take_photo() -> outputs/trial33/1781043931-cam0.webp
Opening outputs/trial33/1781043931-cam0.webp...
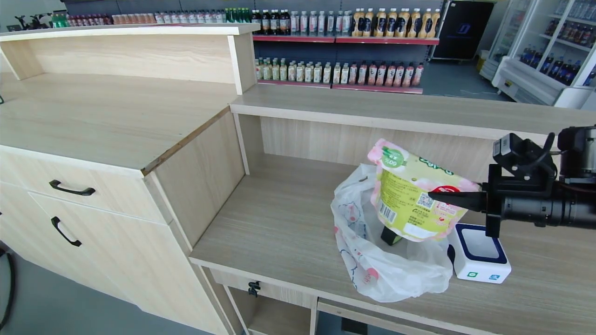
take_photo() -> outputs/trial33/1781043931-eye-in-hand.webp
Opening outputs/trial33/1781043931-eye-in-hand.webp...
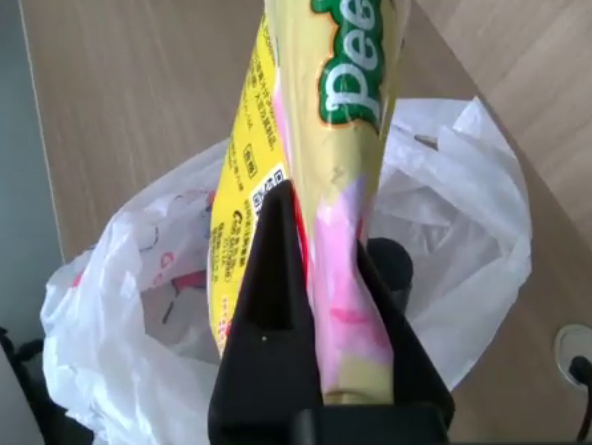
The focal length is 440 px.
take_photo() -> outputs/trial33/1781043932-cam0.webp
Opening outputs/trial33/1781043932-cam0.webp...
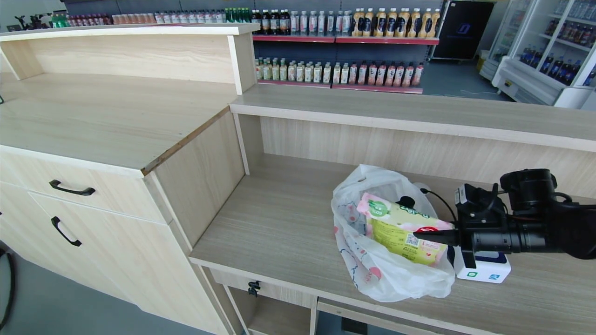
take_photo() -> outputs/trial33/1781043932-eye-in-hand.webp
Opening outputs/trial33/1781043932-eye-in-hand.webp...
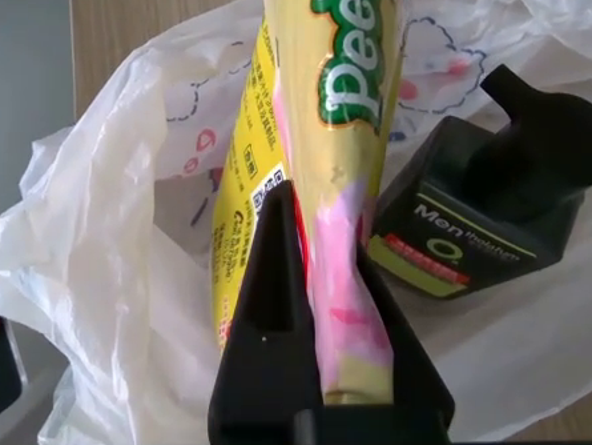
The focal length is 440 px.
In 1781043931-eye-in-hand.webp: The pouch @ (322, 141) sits 7.6 cm from the camera.
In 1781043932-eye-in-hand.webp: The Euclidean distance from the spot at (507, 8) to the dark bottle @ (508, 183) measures 16.5 cm.
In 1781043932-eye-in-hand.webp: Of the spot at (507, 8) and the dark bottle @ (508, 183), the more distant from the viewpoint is the spot at (507, 8).
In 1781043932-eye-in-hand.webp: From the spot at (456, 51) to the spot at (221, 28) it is 15.6 cm.
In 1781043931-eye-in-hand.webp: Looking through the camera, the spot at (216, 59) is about 45.5 cm away.
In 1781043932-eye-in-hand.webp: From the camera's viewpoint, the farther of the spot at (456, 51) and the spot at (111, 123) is the spot at (456, 51).
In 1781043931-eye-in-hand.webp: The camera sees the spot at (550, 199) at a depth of 46.8 cm.
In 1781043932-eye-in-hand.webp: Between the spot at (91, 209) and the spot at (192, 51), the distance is 9.2 cm.
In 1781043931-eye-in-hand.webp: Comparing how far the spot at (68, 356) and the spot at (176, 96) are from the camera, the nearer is the spot at (68, 356).
